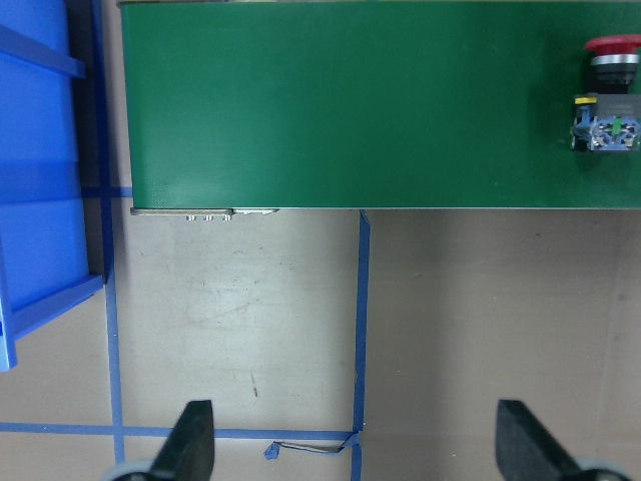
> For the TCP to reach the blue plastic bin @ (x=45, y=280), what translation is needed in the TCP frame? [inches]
Left 9.1 inches, up 0.2 inches and forward 8.0 inches
